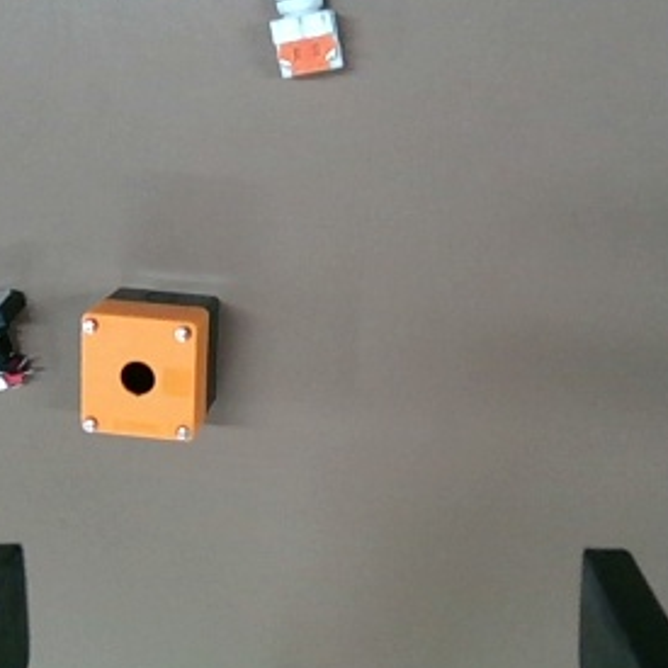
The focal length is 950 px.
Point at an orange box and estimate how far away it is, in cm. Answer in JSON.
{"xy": [146, 343], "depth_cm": 56.9}
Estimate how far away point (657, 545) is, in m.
0.640
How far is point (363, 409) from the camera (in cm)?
63.5
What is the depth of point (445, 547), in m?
0.652
